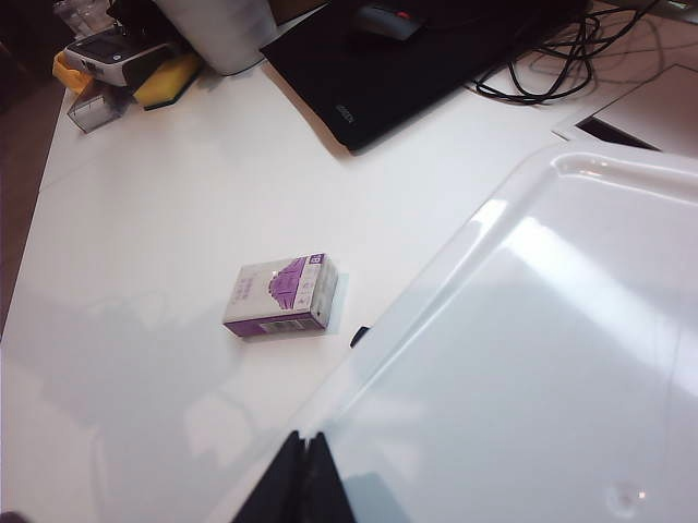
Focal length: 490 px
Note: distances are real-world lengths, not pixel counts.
### I want to know how far the point at (56, 307) is from the point at (143, 238). Tell me briefly.
About 4.4 inches.

### Which lies at the greater depth: the point at (143, 238) or the point at (255, 62)? Tell me briefly.
Probably the point at (255, 62).

### Q: distance between the point at (262, 153) and the point at (181, 290)? Tell me briefly.
Roughly 7.6 inches in a straight line.

### what depth is the point at (323, 240) at
Tell me briefly.
Roughly 16.5 inches.

### Based on this photo, what's the distance between the point at (323, 240) and the point at (31, 354)? Tell me briefly.
Straight line: 12.3 inches.

